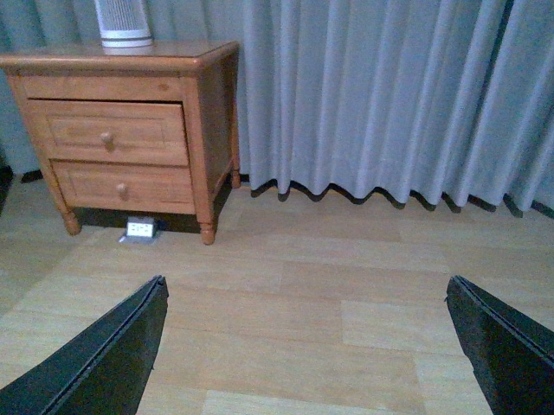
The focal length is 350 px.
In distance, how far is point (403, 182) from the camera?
106.4cm

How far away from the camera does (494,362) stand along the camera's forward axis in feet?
0.267

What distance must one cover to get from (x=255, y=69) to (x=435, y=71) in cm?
47.0

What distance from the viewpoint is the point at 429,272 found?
913 mm

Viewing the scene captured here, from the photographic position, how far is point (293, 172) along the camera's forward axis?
1151mm

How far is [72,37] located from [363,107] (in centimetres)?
84.1

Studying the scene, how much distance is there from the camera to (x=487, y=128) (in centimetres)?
94.6

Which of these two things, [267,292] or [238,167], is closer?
[267,292]

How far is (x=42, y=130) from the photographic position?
81.2 cm

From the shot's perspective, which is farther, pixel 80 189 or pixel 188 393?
pixel 80 189

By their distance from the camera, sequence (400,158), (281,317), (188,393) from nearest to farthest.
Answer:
(188,393)
(281,317)
(400,158)

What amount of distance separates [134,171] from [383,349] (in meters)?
0.698

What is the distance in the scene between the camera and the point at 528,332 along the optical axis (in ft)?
0.242

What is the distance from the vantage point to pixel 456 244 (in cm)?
101.8

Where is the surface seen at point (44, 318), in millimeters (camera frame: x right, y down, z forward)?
(-521, 240, 765)

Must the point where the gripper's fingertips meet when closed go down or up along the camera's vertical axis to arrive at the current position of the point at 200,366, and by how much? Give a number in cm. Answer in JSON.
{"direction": "down", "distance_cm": 28.2}

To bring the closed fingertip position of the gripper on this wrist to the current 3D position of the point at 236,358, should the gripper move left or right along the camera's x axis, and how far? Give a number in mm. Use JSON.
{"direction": "left", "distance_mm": 89}

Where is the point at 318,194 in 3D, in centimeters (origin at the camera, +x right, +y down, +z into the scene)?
(14.2, -6.0, 117.9)

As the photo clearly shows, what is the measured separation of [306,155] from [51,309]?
804mm

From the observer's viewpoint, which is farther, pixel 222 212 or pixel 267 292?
pixel 222 212

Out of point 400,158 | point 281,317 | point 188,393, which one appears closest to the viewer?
point 188,393

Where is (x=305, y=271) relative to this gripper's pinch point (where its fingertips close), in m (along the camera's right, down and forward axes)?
(0.069, 0.137, 0.822)

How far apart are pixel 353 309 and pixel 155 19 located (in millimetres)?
913

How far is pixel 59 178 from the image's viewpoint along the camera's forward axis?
87.8cm

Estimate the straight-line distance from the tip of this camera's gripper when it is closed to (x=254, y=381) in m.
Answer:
0.627

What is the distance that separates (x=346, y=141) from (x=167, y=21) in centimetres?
60.8

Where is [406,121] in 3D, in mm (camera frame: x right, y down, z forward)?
(370, -259, 983)
